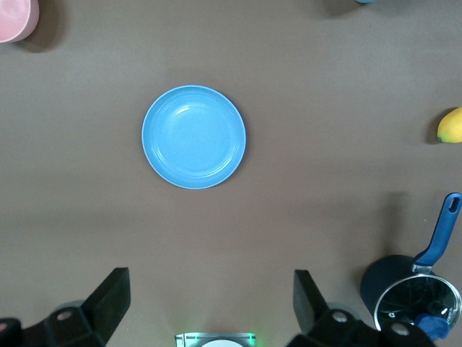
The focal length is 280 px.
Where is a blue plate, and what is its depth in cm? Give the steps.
Position in the image: (194, 138)
Endpoints: (141, 137), (246, 137)
Size in the image = 246 − 141 = 105 px
Actual size ≈ 20.2 cm
Depth = focal length × actual size ÷ size in the image = 280 × 20.2 ÷ 105 = 53.9 cm
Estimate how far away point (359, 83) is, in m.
0.531
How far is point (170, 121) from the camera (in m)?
0.543
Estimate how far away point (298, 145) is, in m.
0.562
